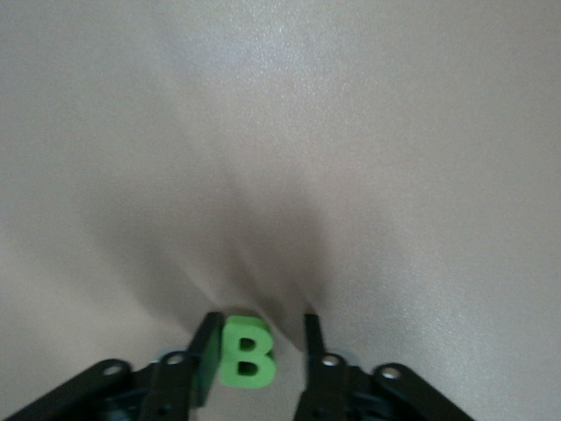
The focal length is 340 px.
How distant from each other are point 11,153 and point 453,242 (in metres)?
0.19

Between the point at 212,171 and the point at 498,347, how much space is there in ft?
0.51

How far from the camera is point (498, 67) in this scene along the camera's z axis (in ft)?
0.45

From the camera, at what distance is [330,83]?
0.448 feet

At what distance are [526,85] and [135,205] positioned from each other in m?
0.17

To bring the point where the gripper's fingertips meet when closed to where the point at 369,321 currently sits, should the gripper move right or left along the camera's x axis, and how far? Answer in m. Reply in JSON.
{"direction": "right", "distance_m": 0.050}

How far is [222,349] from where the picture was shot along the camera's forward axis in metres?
0.15

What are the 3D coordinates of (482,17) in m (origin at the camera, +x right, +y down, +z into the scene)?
(0.078, -0.077, 0.132)

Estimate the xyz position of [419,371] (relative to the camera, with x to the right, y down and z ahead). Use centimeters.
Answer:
(6.5, 7.5, 16.0)

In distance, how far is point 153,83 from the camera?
0.14 meters

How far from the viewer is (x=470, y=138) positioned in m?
0.14

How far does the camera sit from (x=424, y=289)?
15.3 cm

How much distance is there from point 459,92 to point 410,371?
109 millimetres

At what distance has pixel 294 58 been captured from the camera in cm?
13.5

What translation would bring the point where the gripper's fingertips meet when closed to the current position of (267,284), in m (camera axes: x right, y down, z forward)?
(0.003, -0.031, -0.012)

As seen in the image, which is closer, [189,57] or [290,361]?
[189,57]

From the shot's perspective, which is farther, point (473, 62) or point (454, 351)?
point (454, 351)

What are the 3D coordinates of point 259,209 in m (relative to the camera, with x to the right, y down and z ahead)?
(-0.010, -0.002, 0.146)

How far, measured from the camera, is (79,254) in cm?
14.9

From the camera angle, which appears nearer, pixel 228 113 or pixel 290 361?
pixel 228 113

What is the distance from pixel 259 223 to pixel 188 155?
41 mm

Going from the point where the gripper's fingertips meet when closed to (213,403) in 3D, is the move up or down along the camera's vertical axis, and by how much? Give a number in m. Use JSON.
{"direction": "down", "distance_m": 0.029}

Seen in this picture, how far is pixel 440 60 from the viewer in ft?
0.44

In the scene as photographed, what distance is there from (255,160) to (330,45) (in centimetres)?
5.4

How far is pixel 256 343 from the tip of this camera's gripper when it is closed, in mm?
23
